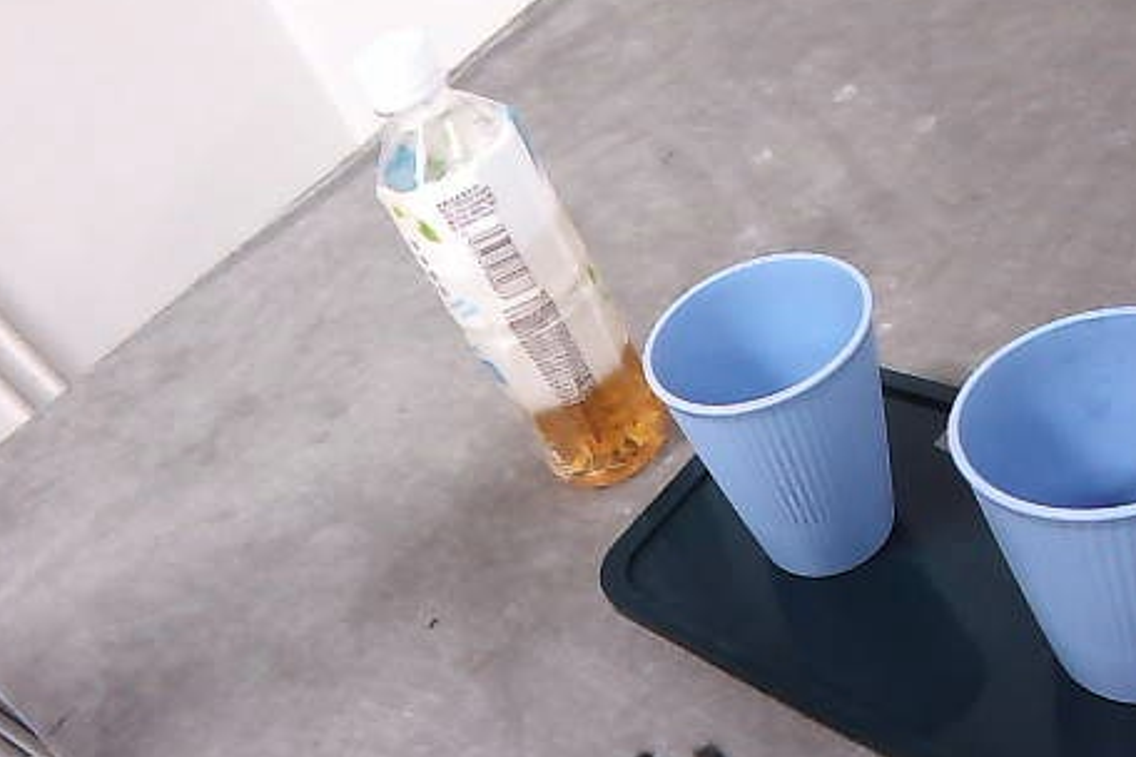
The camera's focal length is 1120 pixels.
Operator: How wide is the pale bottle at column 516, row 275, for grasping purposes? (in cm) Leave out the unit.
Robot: 6.1
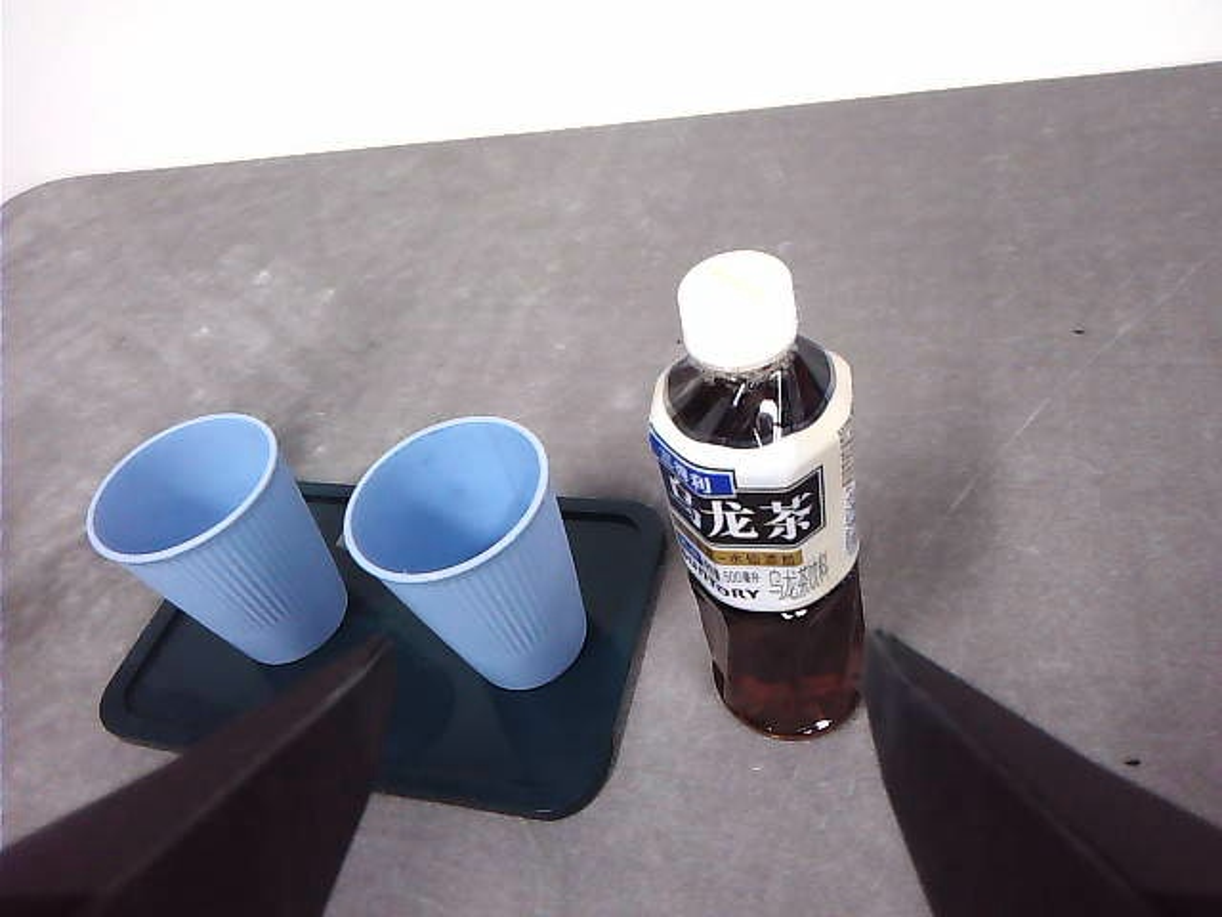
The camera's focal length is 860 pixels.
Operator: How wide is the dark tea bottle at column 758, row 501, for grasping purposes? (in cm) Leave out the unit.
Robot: 5.6
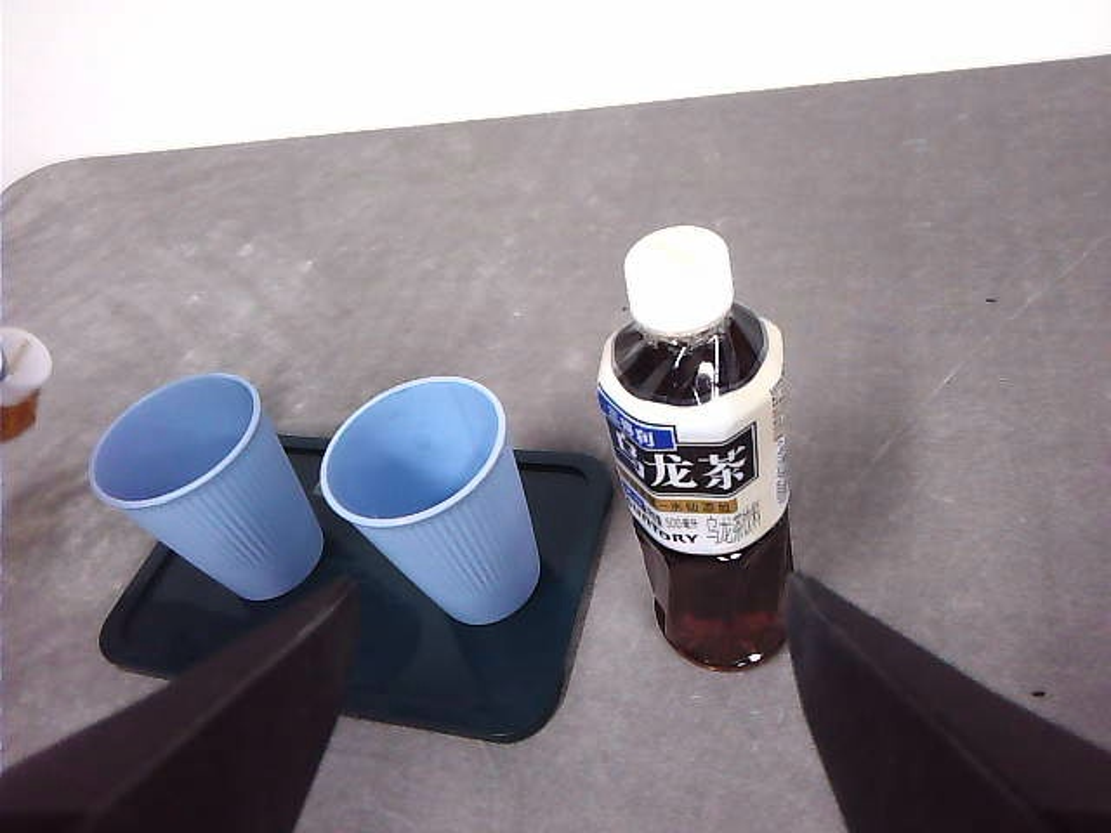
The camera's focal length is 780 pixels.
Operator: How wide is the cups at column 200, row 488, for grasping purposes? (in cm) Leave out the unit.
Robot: 7.6
